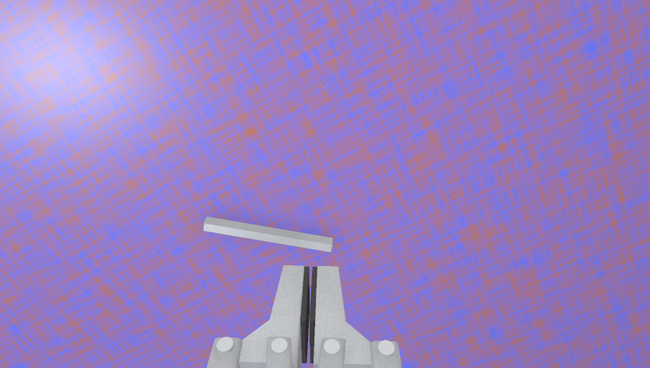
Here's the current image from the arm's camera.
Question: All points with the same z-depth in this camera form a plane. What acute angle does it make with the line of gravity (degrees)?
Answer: 70

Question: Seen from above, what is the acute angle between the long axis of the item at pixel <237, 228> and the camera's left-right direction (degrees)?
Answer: 10

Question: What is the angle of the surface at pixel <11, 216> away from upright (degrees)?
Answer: 90

